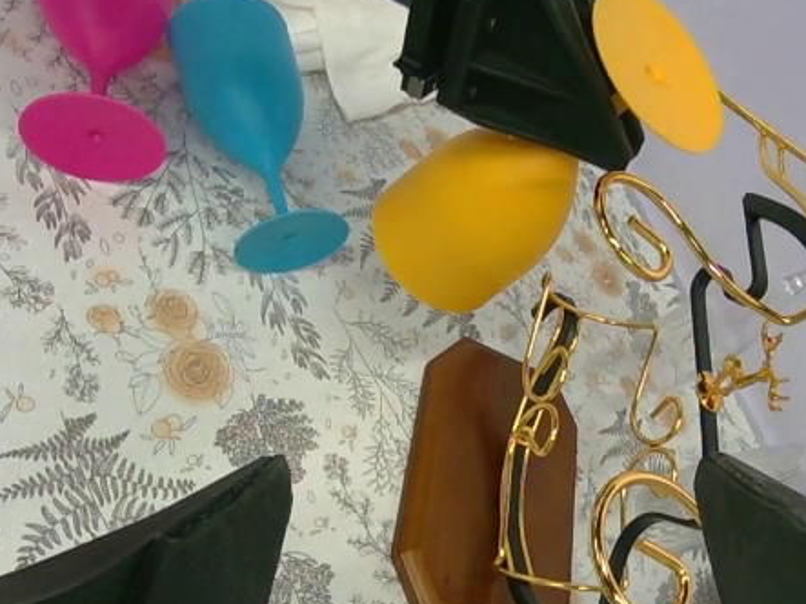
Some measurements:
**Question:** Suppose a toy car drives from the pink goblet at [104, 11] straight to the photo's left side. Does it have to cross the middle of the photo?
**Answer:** no

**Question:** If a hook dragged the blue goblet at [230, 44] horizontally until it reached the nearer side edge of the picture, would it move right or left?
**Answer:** left

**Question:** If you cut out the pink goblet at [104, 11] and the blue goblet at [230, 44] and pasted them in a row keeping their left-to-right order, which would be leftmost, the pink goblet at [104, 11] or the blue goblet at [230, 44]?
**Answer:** the pink goblet

